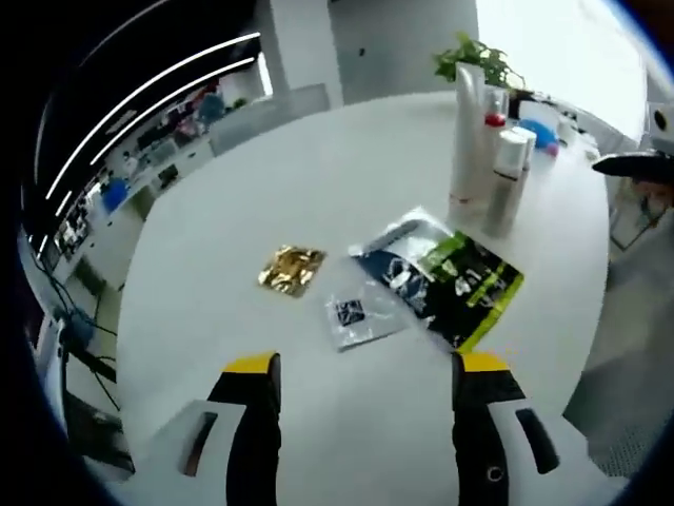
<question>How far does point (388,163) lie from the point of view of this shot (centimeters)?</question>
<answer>Estimated at 38 centimeters.</answer>
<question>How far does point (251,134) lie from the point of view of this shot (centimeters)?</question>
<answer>Estimated at 85 centimeters.</answer>
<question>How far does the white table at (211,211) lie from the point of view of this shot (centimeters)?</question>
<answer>Estimated at 39 centimeters.</answer>
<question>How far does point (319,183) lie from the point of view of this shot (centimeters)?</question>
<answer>Estimated at 37 centimeters.</answer>
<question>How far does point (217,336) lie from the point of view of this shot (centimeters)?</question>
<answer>Estimated at 20 centimeters.</answer>
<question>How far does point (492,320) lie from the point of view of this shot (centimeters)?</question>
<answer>Estimated at 17 centimeters.</answer>
